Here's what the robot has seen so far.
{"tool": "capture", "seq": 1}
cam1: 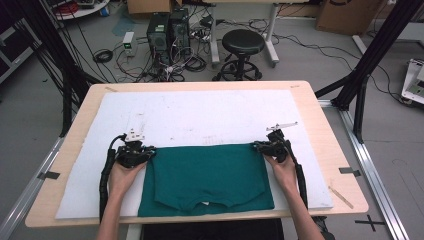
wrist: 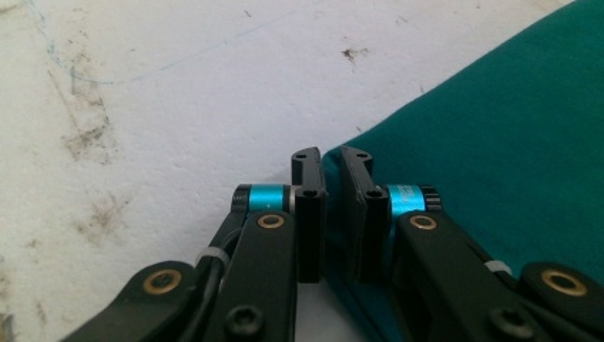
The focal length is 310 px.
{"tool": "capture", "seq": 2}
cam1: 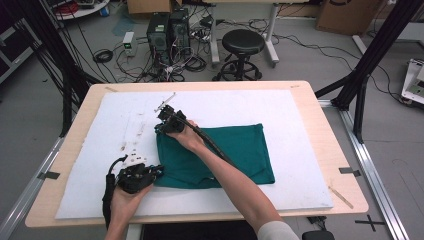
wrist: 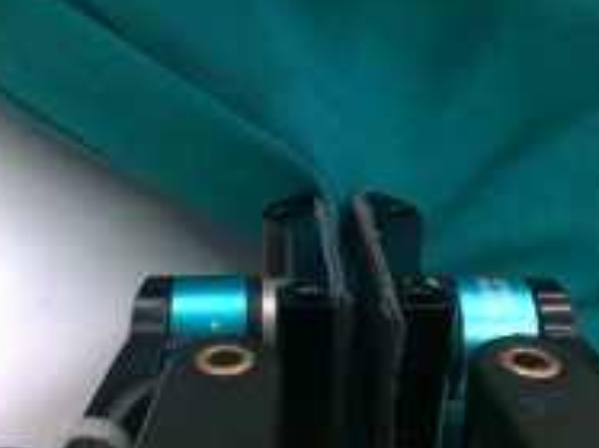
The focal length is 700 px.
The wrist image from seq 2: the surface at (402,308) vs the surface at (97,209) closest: surface at (402,308)
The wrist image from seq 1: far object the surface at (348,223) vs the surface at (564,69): surface at (564,69)
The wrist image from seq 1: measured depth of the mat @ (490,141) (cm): 11
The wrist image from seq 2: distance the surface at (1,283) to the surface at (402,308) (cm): 8
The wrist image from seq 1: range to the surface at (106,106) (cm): 13
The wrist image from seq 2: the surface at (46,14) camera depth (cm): 11
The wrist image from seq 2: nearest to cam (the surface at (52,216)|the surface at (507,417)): surface at (507,417)
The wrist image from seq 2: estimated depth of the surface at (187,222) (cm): 14
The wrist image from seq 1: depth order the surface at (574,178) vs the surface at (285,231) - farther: surface at (574,178)
